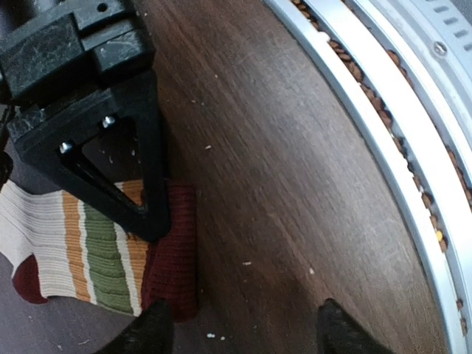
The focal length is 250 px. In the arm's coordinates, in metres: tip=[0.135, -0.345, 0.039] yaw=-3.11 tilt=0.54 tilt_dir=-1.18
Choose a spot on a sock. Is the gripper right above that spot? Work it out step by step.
Sock: pixel (64, 250)
Where the gripper would land: (257, 288)
Gap right in the picture ≈ -0.142 m
Gap up in the picture ≈ 0.007 m
Picture right, in the arm's axes = (cos(yaw), sin(yaw)) = (cos(-3.11), sin(-3.11)) = (-1.000, -0.032)
Picture up, in the arm's axes = (-sin(yaw), cos(yaw)) = (0.032, -1.000)
Move = gap right × picture right + gap up × picture up = -0.142 × (-1.000, -0.032) + 0.007 × (0.032, -1.000) = (0.142, -0.002) m
New position = tip + move = (0.135, -0.345) + (0.142, -0.002) = (0.277, -0.347) m
Length of the move = √(0.142² + (-0.002)²) = 0.142 m
Lined up (within 0.02 m)? 0.142 ≥ 0.02, so no
